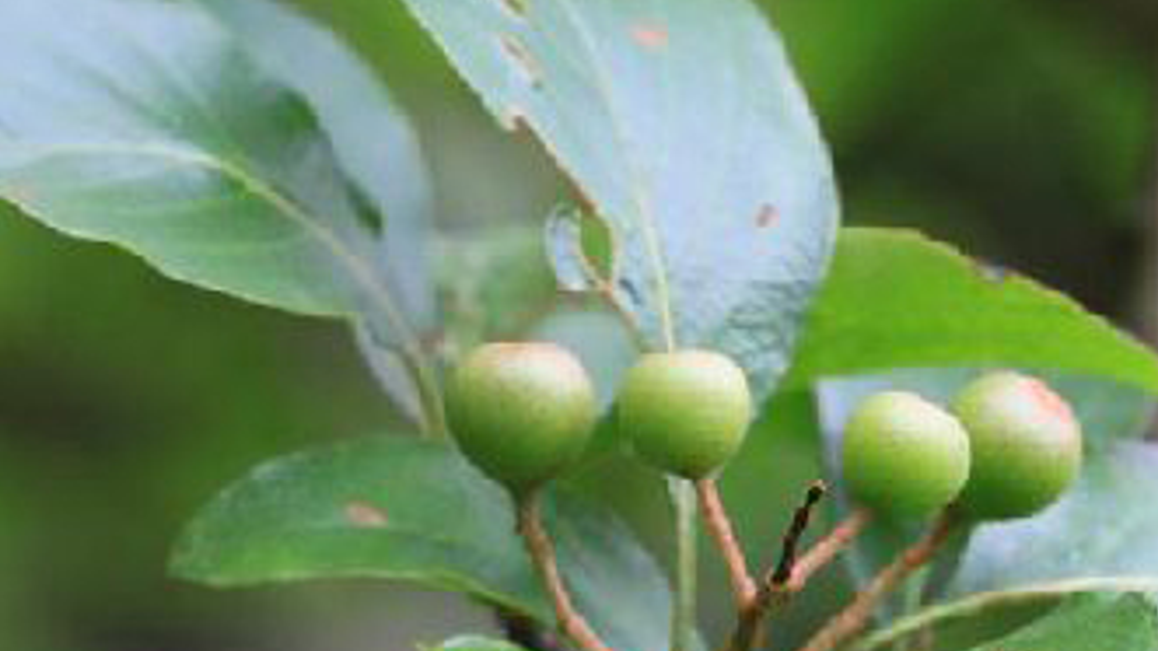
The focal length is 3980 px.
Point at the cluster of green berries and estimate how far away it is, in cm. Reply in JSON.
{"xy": [711, 421], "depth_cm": 28.9}
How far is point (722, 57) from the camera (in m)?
0.33
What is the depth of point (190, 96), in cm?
32.2
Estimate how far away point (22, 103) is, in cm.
31.1
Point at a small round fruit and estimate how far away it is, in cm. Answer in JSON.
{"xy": [519, 411], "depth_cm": 29.2}
